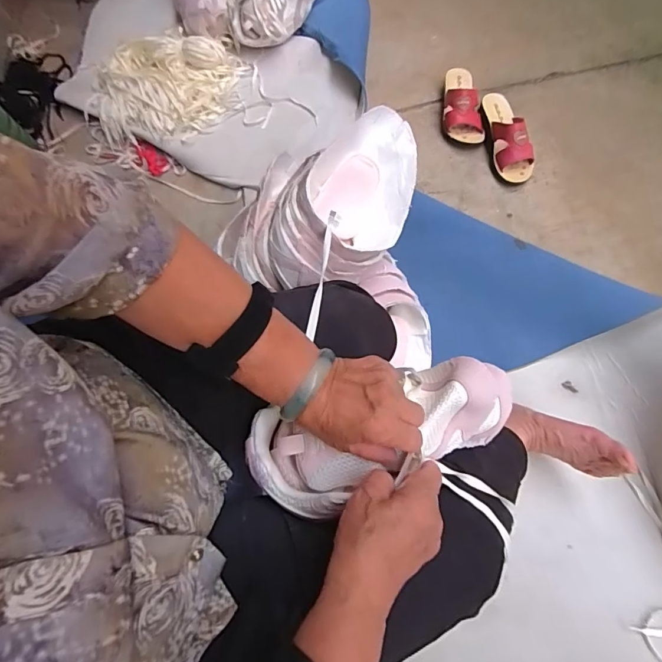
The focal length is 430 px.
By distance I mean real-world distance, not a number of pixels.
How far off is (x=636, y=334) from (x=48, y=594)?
0.840m

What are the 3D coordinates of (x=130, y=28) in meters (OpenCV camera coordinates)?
(-0.524, -0.801, 1.065)

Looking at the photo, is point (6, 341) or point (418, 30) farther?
point (418, 30)

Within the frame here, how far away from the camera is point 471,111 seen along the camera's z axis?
2.883ft

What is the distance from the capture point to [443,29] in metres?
1.024

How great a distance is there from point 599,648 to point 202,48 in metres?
1.341

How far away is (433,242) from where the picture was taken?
76.8 centimetres

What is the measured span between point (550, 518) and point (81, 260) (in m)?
0.728

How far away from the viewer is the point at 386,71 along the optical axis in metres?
1.008

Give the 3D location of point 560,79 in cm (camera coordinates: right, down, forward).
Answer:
(56.1, -61.8, 96.2)

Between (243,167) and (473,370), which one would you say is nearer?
(473,370)

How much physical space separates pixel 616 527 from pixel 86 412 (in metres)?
0.782

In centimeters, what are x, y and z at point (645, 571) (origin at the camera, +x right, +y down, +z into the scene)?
(47.5, 35.5, 66.5)

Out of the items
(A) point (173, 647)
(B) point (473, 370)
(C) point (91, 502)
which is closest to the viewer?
(C) point (91, 502)

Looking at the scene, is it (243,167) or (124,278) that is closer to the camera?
(124,278)

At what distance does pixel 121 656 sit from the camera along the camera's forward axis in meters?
0.221

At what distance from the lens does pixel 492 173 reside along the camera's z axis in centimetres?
88.0

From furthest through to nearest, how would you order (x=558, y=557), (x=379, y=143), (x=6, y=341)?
(x=558, y=557)
(x=379, y=143)
(x=6, y=341)

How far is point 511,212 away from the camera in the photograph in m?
0.856

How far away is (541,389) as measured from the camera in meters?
0.744

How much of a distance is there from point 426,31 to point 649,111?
1.890 ft

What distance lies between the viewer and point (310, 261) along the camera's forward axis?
1.783ft

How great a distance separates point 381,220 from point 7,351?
49.5 cm
